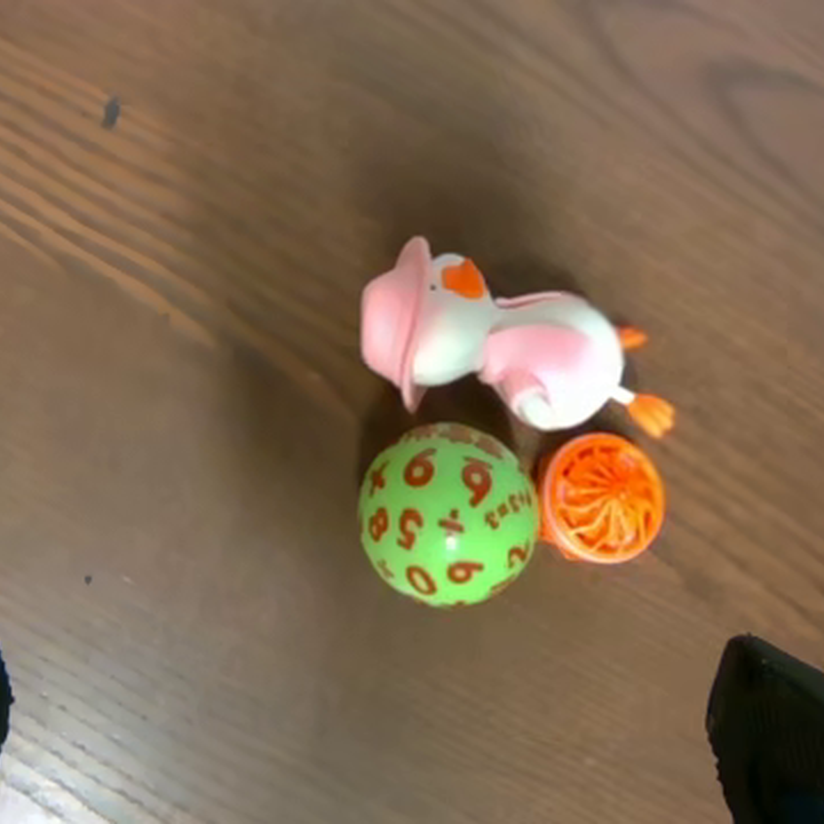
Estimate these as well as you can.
Bucketing x into two bins where bin 0 is the right half, which does the duck fall in, column 1 or column 0?

column 0

With image rows numbered from the top starting at zero, is the row number of the duck smaller than that of the green ball?

yes

